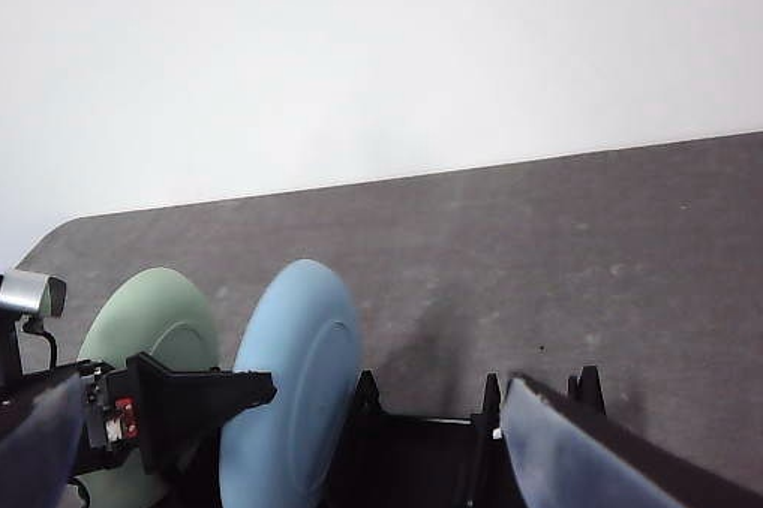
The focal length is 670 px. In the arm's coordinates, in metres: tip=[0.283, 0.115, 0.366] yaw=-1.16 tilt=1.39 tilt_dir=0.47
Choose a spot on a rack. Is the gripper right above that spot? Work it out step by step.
Rack: pixel (432, 499)
Spot straight below the gripper: below the picture
Offset right in the picture ≈ 0.000 m
Offset up in the picture ≈ 0.225 m
Picture right, in the arm's axes = (cos(yaw), sin(yaw)) = (cos(-1.16), sin(-1.16)) = (0.399, -0.917)
Picture up, in the arm's axes = (-sin(yaw), cos(yaw)) = (0.917, 0.399)
Move = offset right × picture right + offset up × picture up = 0.000 × (0.399, -0.917) + 0.225 × (0.917, 0.399) = (0.206, 0.090) m
Goal = tip + move = (0.283, 0.115) + (0.206, 0.090) = (0.489, 0.205) m
Distance to move = √(0.206² + 0.090²) = 0.225 m
Lined up (within 0.02 m)? 0.225 ≥ 0.02, so no
